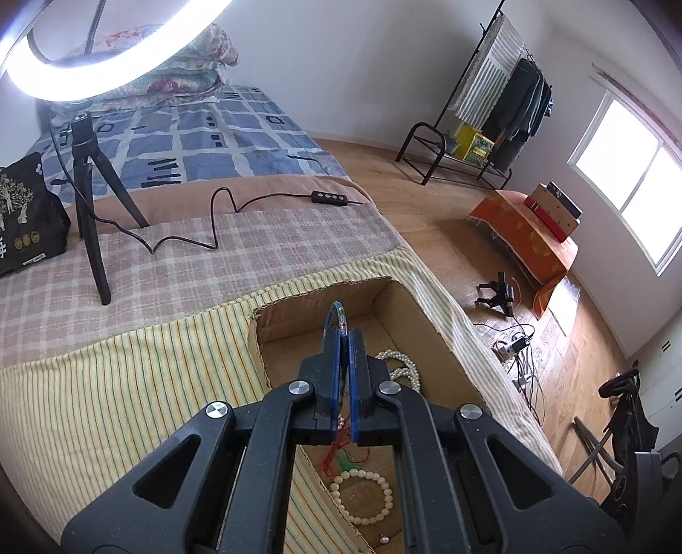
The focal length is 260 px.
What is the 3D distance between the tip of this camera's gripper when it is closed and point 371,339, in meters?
0.174

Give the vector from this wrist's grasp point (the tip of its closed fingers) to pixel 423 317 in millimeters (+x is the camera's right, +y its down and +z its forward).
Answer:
(86, 17, 139)

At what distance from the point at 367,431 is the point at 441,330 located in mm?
318

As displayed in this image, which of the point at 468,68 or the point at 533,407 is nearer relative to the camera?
the point at 533,407

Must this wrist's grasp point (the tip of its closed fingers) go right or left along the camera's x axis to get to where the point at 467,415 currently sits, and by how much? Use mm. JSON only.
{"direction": "right", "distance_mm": 37}

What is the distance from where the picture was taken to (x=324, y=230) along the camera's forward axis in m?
0.412

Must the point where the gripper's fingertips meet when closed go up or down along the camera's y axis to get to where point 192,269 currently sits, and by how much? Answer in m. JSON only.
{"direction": "up", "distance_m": 0.035}

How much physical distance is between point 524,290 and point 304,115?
171.3 centimetres

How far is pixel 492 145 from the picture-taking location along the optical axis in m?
1.807

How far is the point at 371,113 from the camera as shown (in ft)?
5.409

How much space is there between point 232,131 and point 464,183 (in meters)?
2.142

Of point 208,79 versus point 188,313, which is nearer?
point 188,313

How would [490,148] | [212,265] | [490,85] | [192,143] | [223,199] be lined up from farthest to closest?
[490,148], [490,85], [192,143], [223,199], [212,265]

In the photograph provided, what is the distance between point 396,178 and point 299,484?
1.659 metres

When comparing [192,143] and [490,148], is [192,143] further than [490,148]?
No

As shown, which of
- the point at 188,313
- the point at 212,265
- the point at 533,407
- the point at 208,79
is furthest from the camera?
the point at 533,407

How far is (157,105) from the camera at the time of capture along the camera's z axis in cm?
61.0

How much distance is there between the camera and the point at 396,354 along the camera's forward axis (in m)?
0.281

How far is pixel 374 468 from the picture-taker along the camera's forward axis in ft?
0.635

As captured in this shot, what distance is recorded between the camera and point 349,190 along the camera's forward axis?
0.537 meters

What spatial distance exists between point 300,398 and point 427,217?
4.633ft

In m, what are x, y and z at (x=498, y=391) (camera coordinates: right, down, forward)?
(0.229, 0.180, 0.306)

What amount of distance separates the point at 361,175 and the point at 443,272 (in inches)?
28.96

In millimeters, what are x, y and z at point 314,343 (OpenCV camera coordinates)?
(-29, 77, 267)

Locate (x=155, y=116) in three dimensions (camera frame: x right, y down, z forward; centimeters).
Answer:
(-58.6, -48.1, 56.2)

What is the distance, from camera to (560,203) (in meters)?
1.262

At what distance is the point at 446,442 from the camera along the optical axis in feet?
0.202
